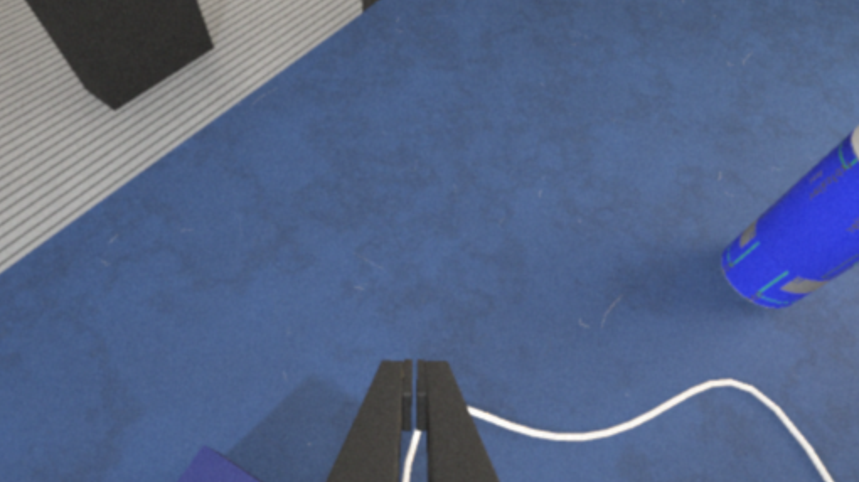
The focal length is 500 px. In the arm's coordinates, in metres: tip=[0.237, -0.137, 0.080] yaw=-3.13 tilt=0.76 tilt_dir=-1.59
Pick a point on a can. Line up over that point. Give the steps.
Can: at (842, 211)
Where the gripper would land if lowered vertically: (405, 466)
Gap right in the image ~ 0.225 m
Gap up in the image ~ 0.107 m
Image right, in the arm's axes = (cos(yaw), sin(yaw)) = (cos(-3.13), sin(-3.13)) = (-1.000, -0.012)
Image up, in the arm's axes = (-sin(yaw), cos(yaw)) = (0.012, -1.000)
Move = gap right * image right + gap up * image up = 0.225 * (-1.000, -0.012) + 0.107 * (0.012, -1.000) = (-0.224, -0.110) m
Target = tip + move = (0.237, -0.137) + (-0.224, -0.110) = (0.013, -0.247) m
Distance to move = sqrt((-0.224)**2 + (-0.110)**2) = 0.250 m
Lined up already (within 0.02 m)? 0.250 >= 0.02, so no
